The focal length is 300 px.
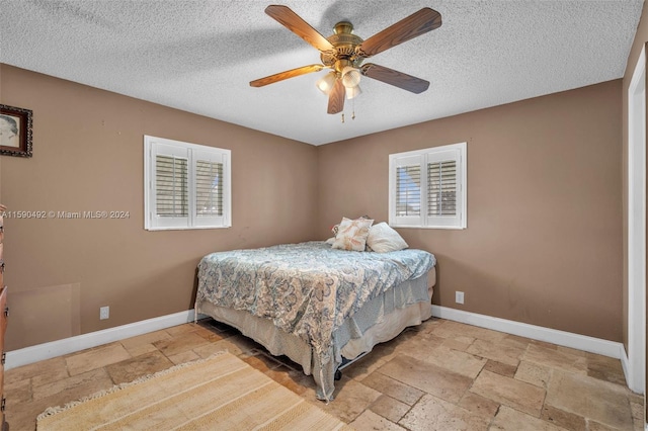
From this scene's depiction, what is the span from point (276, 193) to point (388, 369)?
2.70 m

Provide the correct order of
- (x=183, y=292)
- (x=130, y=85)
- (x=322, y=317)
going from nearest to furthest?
1. (x=322, y=317)
2. (x=130, y=85)
3. (x=183, y=292)

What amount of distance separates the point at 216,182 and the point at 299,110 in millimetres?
1286

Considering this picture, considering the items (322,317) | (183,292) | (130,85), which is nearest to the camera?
(322,317)

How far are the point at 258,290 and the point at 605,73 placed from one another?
3.30 meters

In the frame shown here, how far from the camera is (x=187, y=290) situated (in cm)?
331

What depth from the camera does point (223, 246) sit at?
3623mm

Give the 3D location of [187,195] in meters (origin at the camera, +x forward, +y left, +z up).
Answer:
(3.32, 1.50, 0.22)

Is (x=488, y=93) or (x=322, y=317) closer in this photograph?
(x=322, y=317)

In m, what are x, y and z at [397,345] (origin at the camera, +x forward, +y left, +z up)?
(2.75, -0.67, -1.19)

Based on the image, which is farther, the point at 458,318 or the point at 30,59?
the point at 458,318

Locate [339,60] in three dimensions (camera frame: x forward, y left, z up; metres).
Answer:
(1.83, -0.10, 0.95)

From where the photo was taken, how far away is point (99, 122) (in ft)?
9.00

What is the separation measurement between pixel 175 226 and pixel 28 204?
3.73 feet

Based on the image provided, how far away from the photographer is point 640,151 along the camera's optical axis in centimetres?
204

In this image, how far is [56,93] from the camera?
252cm

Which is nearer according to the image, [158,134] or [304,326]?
[304,326]

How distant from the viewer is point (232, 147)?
3725 mm

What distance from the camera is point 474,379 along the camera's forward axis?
2176 mm

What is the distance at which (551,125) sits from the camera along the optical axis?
2.80 metres

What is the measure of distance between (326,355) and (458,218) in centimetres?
223

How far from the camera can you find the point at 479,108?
10.5 feet

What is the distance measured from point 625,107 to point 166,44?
347 centimetres
